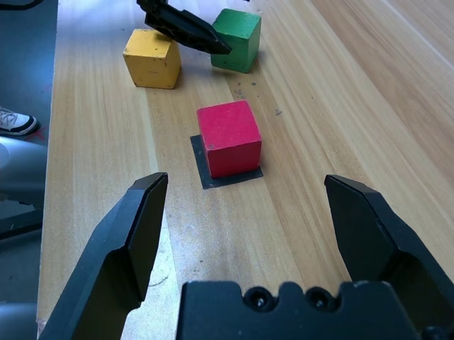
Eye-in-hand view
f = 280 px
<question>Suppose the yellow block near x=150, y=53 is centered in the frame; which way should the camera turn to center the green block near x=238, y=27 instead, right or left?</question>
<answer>right</answer>
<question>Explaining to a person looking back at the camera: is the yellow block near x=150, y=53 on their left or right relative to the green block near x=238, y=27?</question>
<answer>right</answer>
